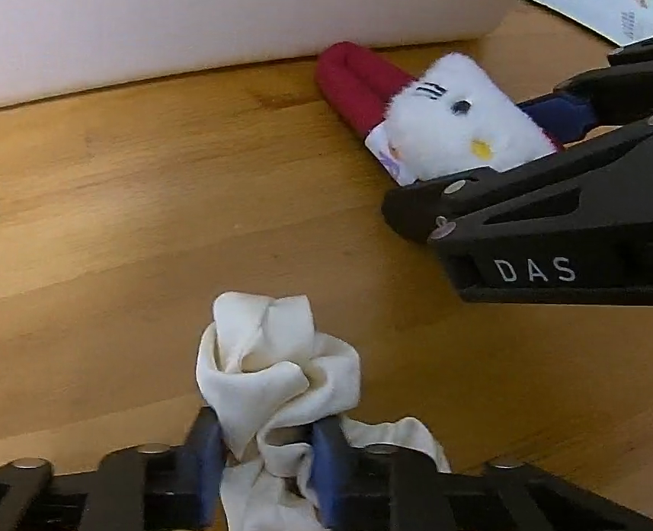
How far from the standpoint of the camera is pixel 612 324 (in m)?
0.21

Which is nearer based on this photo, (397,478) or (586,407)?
(397,478)

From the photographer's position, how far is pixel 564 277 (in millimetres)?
106

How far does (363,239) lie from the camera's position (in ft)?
0.67

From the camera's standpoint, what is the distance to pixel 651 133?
97 millimetres

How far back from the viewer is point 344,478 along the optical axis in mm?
98

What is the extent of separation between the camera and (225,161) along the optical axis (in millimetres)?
208

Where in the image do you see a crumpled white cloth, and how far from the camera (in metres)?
(286, 399), 0.124 metres

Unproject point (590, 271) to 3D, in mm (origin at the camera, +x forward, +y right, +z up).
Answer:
(100, 50, 0)

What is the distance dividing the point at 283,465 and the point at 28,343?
0.338 feet

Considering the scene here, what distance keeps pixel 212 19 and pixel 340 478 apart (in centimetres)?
16.3

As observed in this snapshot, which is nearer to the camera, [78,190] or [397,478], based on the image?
[397,478]

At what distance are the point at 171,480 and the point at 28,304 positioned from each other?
114mm

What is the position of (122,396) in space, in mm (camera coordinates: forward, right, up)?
(168, -64, -41)

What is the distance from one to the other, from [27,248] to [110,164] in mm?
44

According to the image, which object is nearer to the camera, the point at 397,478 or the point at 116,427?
the point at 397,478

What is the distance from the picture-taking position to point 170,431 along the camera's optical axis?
166mm

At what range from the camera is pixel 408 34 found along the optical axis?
8.98 inches
